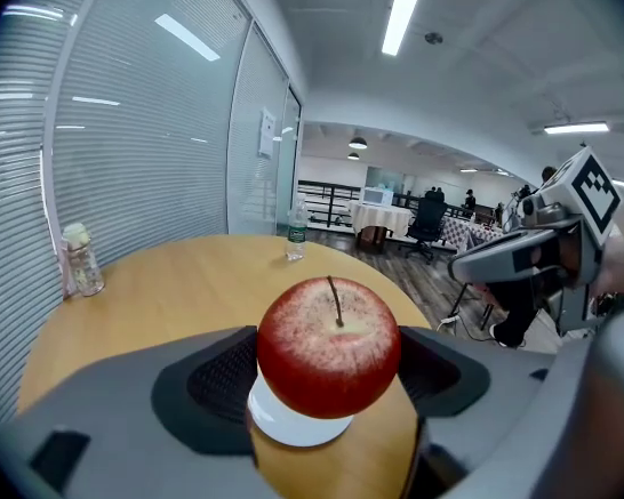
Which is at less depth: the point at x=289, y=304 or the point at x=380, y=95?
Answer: The point at x=289, y=304
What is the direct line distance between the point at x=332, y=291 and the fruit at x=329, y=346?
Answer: 24 mm
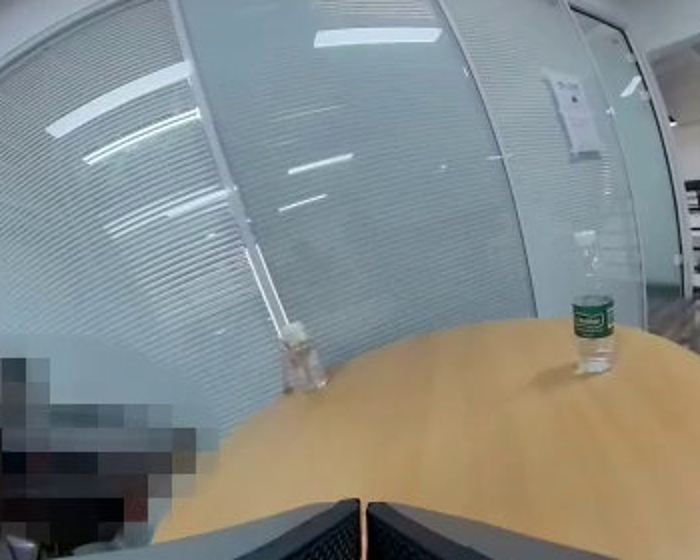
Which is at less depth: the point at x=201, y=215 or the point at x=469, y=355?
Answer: The point at x=469, y=355
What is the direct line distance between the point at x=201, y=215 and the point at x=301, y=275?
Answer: 377 mm
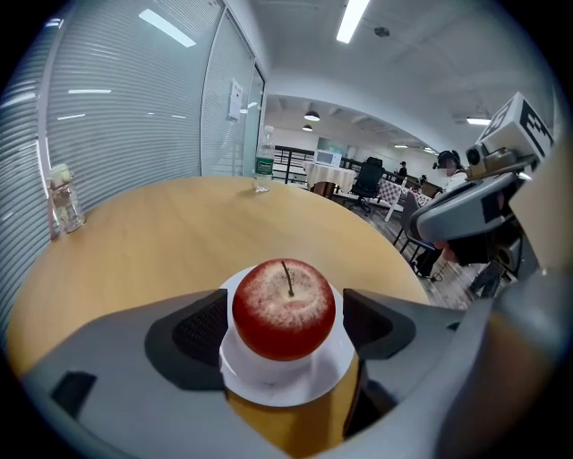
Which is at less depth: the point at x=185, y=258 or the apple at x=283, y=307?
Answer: The apple at x=283, y=307
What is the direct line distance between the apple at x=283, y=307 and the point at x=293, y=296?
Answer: 10 mm
